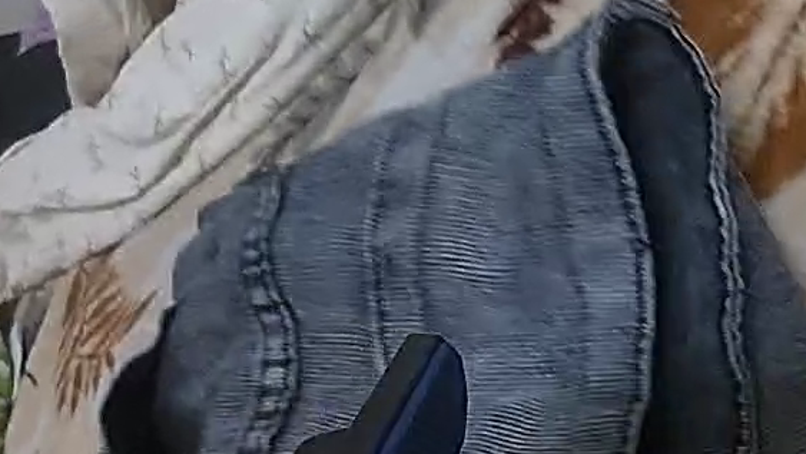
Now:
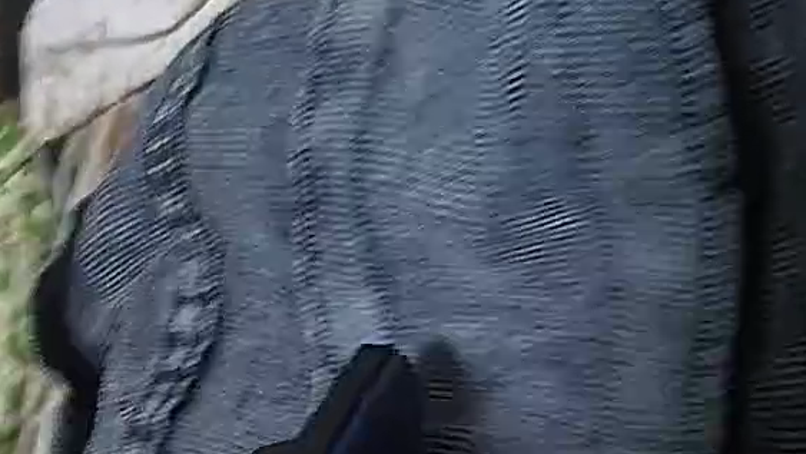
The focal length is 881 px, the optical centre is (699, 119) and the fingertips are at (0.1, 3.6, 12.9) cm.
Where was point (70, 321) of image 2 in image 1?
[166, 397]
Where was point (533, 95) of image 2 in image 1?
[532, 202]
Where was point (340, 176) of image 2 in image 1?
[405, 262]
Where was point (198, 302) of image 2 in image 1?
[283, 364]
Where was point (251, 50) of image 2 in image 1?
[323, 186]
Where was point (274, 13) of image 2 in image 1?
[338, 161]
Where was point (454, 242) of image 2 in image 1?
[481, 298]
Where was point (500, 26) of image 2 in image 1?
[506, 163]
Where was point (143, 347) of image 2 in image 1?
[239, 400]
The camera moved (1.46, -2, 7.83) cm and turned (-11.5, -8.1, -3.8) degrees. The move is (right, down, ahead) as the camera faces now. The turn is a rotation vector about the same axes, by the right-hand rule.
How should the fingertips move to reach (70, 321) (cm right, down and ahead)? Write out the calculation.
Same point in image 1: (166, 397)
Lens distortion: too large to triangulate
Estimated depth ~ 14.9 cm
Right of the camera ~ -13.4 cm
Down from the camera ~ 4.3 cm
From the fingertips = (right, down, depth) - fingertips = (-13.4, 4.3, 14.9) - (0.1, 3.6, 12.9) = (-13.5, 0.7, 2.0) cm
Between the fingers? no
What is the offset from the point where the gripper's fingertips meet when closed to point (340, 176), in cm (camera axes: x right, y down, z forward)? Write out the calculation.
Same point in image 1: (405, 262)
Lens distortion: noticeable, but triangulation still works here
Without the rotation = (405, 262) rotated by (11.5, 8.1, 3.8) degrees = (538, 67)
Disparity in x = 538 - 340 = 198 px
Pixels from centre = 538 - 699 = -161 px
Depth = (focal length * move right - pixels from centre * move ahead) / disparity = (881 * 1.46 - (-161) * 7.83) / 198 = (1286.26 - (-1260.63)) / 198 = 2546.89 / 198 = 12.9 cm
Right of the camera ~ -5.6 cm
Down from the camera ~ 0.9 cm
From the fingertips = (right, down, depth) - fingertips = (-5.6, 0.9, 12.9) - (0.1, 3.6, 12.9) = (-5.7, -2.7, 0.0) cm
Between the fingers? no
